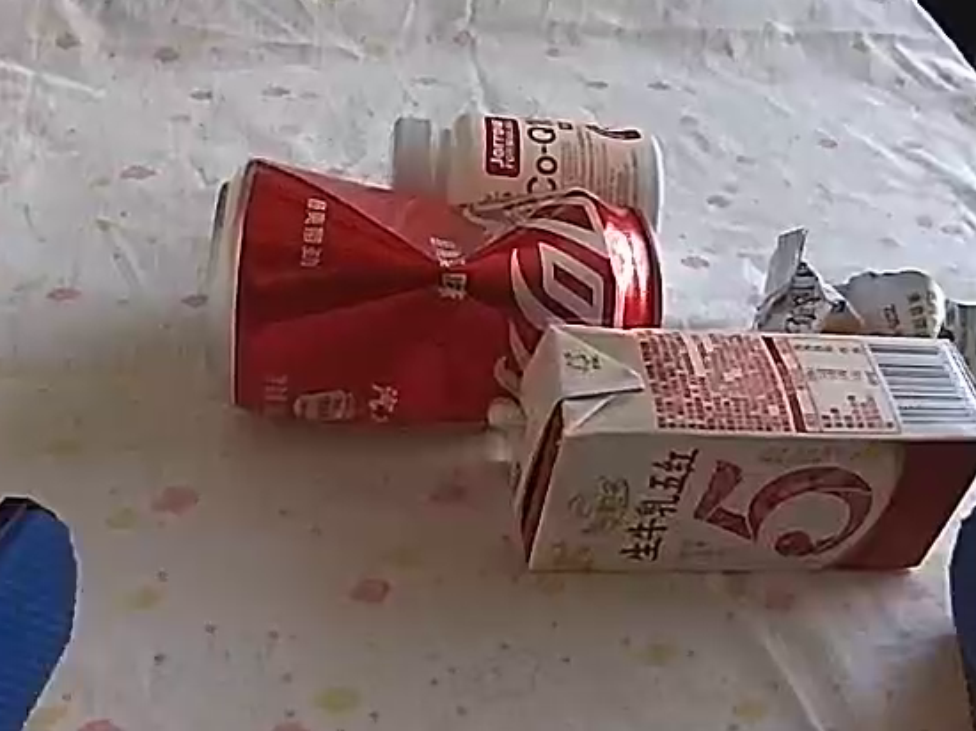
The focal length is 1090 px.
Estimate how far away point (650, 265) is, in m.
0.274
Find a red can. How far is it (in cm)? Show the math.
Pixel: (366, 306)
Opposite edges: (215, 283), (644, 326)
Size in pixels = √((644 − 215)² + (326 − 283)²) = 431 px
Real size ≈ 10.4 cm
Distance from the camera = focal length × real size ÷ size in pixels = 1090 × 10.4 ÷ 431 = 26.3 cm
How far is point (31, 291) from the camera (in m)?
0.304
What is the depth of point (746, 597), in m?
0.260
